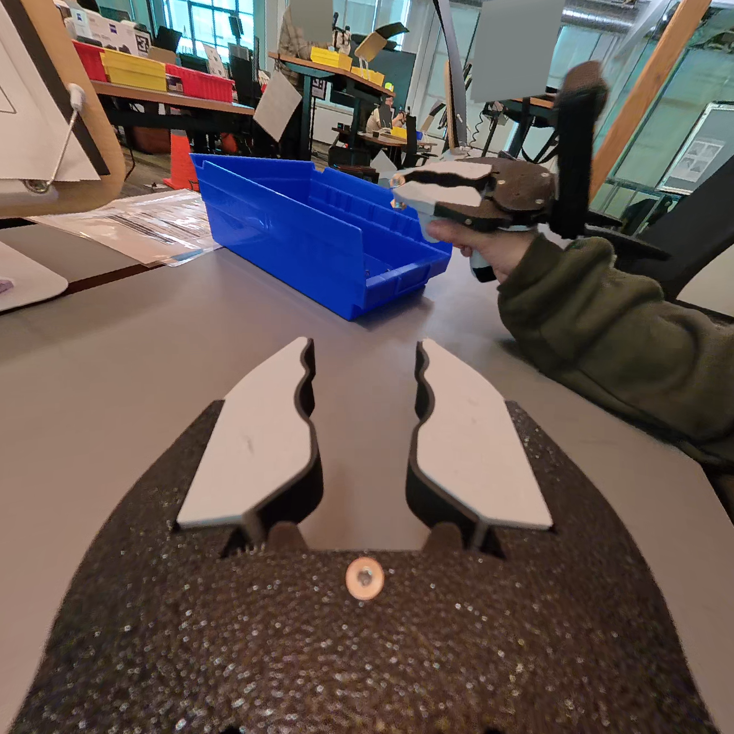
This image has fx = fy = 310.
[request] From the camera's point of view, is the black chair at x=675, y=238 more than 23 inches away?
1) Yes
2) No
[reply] 1)
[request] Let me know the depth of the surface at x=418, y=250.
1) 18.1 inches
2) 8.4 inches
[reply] 1)
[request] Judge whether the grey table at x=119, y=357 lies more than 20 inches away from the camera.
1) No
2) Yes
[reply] 1)
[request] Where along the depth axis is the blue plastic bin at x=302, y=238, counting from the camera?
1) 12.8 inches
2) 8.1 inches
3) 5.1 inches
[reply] 1)
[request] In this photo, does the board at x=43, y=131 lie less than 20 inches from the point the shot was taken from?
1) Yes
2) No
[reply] 1)
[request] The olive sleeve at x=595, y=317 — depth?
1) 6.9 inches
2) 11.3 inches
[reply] 2)
